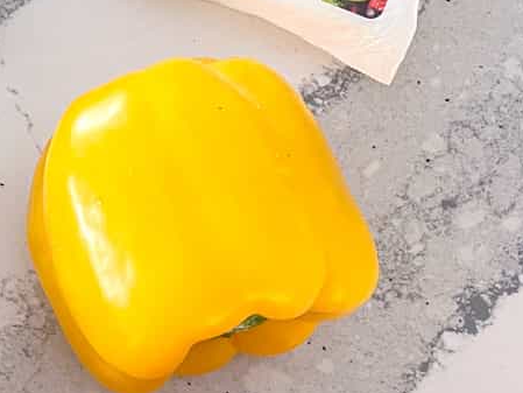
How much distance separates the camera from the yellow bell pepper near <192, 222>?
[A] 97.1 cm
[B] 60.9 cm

[B]

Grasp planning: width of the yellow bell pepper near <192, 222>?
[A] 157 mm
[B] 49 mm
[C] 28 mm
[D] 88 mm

[D]

